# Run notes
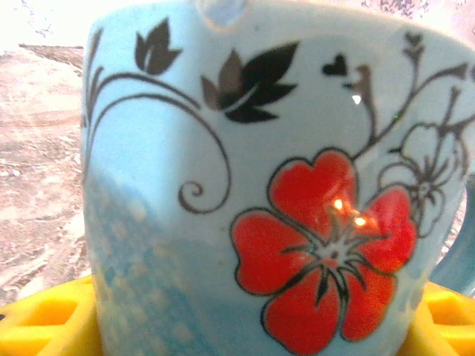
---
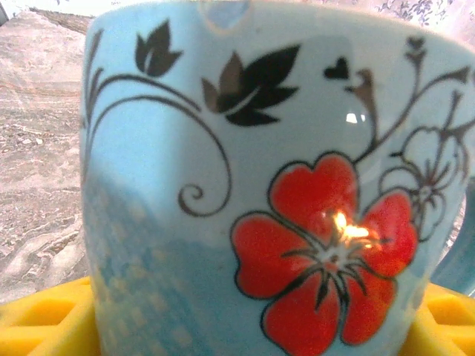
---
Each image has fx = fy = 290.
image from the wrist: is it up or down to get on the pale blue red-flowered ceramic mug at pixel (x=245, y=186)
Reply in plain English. Up, in the camera frame.
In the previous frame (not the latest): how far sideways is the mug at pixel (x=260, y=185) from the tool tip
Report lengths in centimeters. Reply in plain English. Something like 0.2 cm to the right.
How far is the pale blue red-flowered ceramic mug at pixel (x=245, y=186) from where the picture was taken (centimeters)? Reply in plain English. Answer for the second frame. Close to 4.9 cm.
